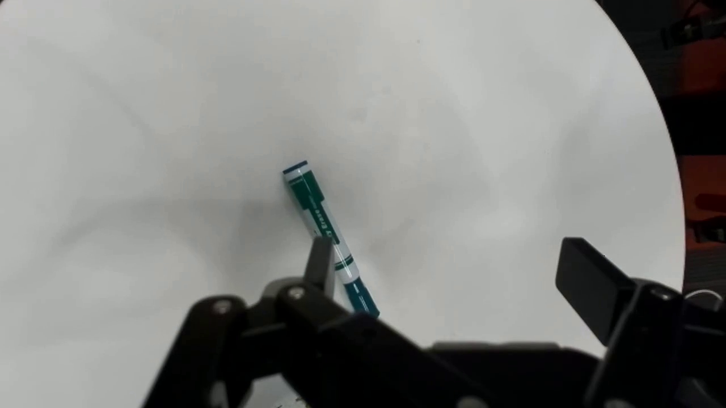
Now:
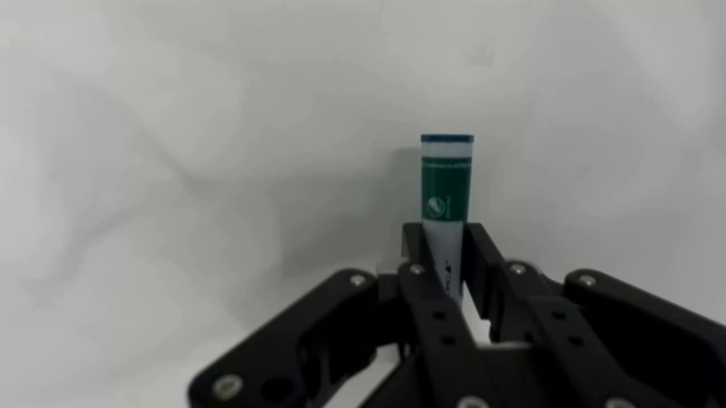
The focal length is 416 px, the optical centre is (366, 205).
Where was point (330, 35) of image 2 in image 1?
[266, 82]
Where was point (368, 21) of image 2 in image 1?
[292, 78]
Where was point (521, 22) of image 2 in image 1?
[385, 99]
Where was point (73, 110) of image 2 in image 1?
[70, 94]
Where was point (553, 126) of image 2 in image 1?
[397, 164]
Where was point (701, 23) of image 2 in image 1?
[484, 121]
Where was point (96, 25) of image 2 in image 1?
[103, 41]
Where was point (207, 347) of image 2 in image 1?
[137, 281]
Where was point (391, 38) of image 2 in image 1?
[305, 92]
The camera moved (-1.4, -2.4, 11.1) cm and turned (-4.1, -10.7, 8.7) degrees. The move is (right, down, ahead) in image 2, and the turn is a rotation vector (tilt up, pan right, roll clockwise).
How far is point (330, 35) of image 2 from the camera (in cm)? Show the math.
In image 1: (266, 82)
Lens distortion: small
With the camera's turn undone = (266, 82) rotated by (4.1, 10.7, -8.7) degrees = (325, 64)
Parallax in y = 64 - 35 = 29 px
Pixels from centre = 64 - 205 = -141 px
Depth = (focal length * move down - pixels from centre * move ahead) / parallax = (416 * (-2.4) - (-141) * 11.1) / 29 = (-998.4 - (-1565.1)) / 29 = 566.7 / 29 = 19.5 cm
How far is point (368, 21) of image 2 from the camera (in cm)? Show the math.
In image 1: (292, 78)
Lens distortion: small
With the camera's turn undone = (292, 78) rotated by (4.1, 10.7, -8.7) degrees = (349, 55)
Parallax in y = 55 - 21 = 34 px
Pixels from centre = 55 - 205 = -150 px
Depth = (focal length * move down - pixels from centre * move ahead) / parallax = (416 * (-2.4) - (-150) * 11.1) / 34 = (-998.4 - (-1665)) / 34 = 666.6 / 34 = 19.6 cm
